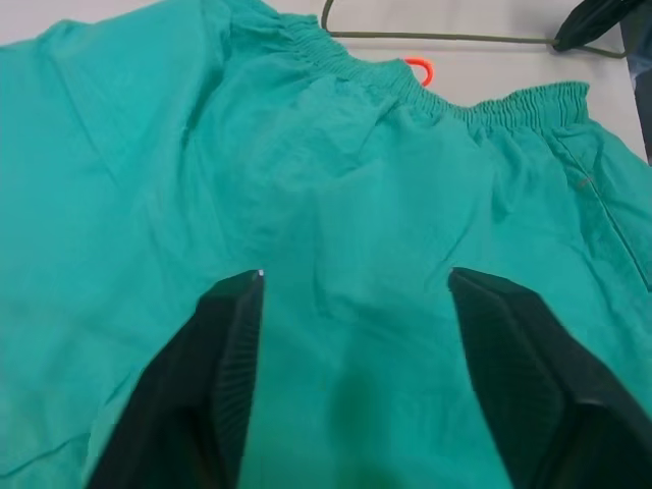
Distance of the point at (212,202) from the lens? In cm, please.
About 20cm.
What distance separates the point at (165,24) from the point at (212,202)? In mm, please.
About 131mm.
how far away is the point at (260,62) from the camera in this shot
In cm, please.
About 26cm.
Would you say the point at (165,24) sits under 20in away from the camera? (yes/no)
Yes.
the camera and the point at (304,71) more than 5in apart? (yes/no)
Yes.
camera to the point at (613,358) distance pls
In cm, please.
About 18cm.
